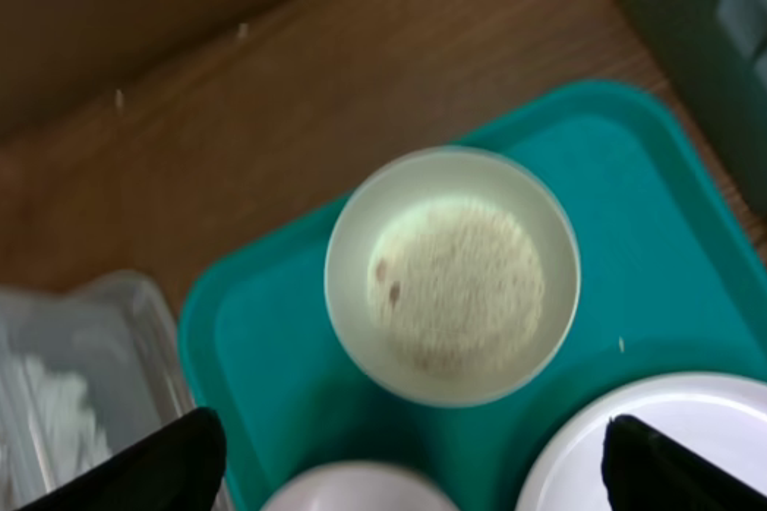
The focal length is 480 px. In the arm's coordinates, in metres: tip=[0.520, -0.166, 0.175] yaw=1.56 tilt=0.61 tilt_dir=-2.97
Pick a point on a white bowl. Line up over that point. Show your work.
White bowl: pixel (451, 170)
Going straight down, the gripper lands at: (451, 373)
Error right in the picture ≈ 0.001 m
Error up in the picture ≈ 0.099 m
Picture right, in the arm's axes = (cos(yaw), sin(yaw)) = (cos(1.56), sin(1.56)) = (0.011, 1.000)
Picture up, in the arm's axes = (-sin(yaw), cos(yaw)) = (-1.000, 0.011)
Move = error right × picture right + error up × picture up = 0.001 × (0.011, 1.000) + 0.099 × (-1.000, 0.011) = (-0.099, 0.002) m
Target = tip + move = (0.520, -0.166) + (-0.099, 0.002) = (0.421, -0.164) m
Length of the move = √((-0.099)² + 0.002²) = 0.099 m
Lined up already (within 0.02 m)? 0.099 ≥ 0.02, so no
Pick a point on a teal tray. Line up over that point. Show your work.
Teal tray: pixel (682, 299)
Going straight down, the gripper lands at: (451, 373)
Error right in the picture ≈ 0.123 m
Error up in the picture ≈ 0.039 m
Picture right, in the arm's axes = (cos(yaw), sin(yaw)) = (cos(1.56), sin(1.56)) = (0.011, 1.000)
Picture up, in the arm's axes = (-sin(yaw), cos(yaw)) = (-1.000, 0.011)
Move = error right × picture right + error up × picture up = 0.123 × (0.011, 1.000) + 0.039 × (-1.000, 0.011) = (-0.038, 0.123) m
Target = tip + move = (0.520, -0.166) + (-0.038, 0.123) = (0.482, -0.043) m
Length of the move = √((-0.038)² + 0.123²) = 0.129 m
Lined up already (within 0.02 m)? 0.129 ≥ 0.02, so no
